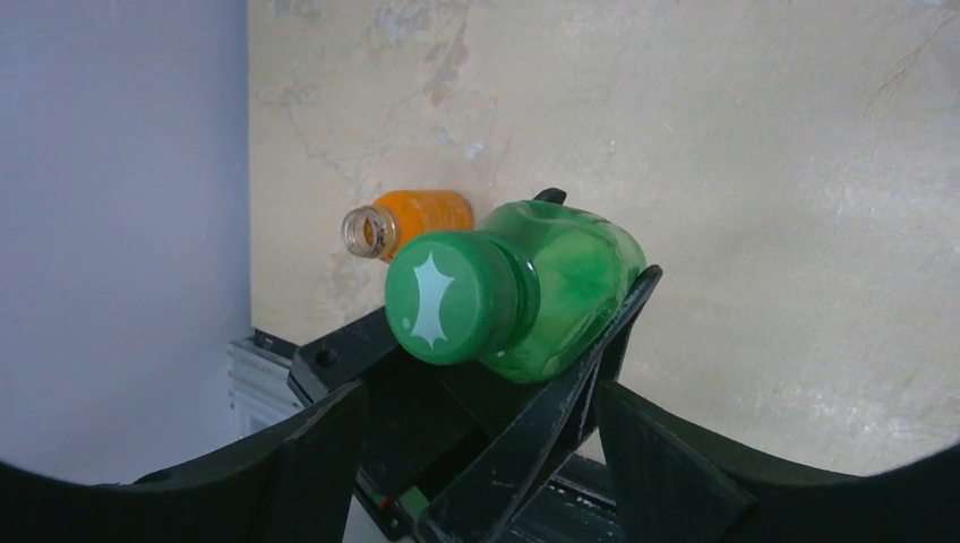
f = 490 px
Should the photographer's focus distance for the orange bottle near (408, 214) be set farther or nearer compared with that for the green cap near (451, 279)?

Farther

Which wording, farther from or closer to, turns 'the orange bottle near (408, 214) is ___ the lens than the green bottle near (508, 291)' into a correct statement?

Farther from

